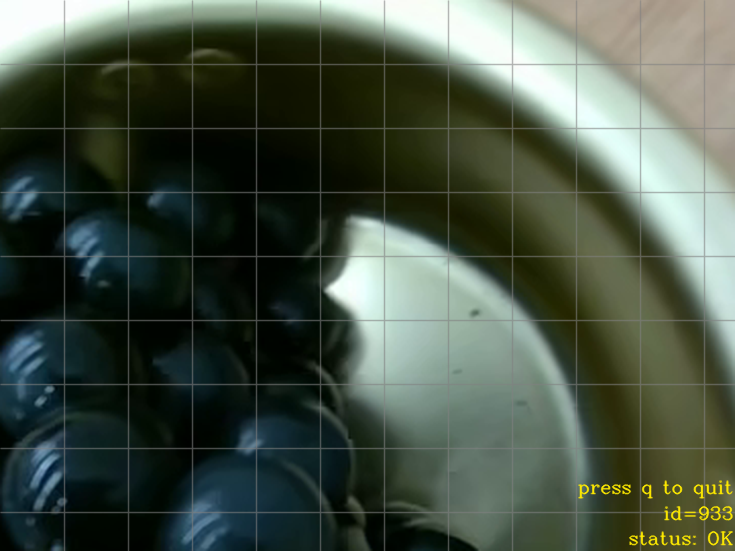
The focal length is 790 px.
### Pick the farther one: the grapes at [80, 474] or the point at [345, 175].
point at [345, 175]

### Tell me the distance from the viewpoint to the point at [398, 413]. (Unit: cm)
16.7

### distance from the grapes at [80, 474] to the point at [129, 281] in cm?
3.5

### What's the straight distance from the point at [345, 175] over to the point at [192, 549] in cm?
9.1

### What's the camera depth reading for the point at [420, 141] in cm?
13.3

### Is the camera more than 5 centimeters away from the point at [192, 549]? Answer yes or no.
yes

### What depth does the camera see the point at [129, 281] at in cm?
12.0

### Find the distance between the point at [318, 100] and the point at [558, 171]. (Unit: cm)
4.3

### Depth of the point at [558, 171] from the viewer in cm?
10.8

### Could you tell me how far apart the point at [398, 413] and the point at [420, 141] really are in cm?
6.2

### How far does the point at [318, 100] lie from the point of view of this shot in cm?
13.1

